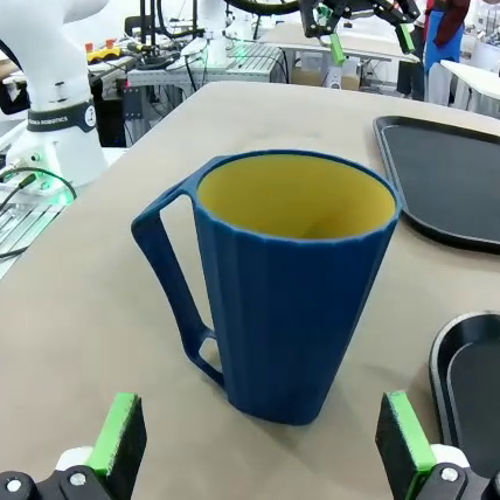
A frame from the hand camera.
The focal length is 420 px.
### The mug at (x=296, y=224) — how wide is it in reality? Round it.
The mug at (x=296, y=224): about 10 centimetres.

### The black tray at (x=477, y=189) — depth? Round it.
It's 44 centimetres away.

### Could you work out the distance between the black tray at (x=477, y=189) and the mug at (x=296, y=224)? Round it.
Roughly 33 centimetres in a straight line.

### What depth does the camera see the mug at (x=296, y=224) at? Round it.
Estimated at 20 centimetres.

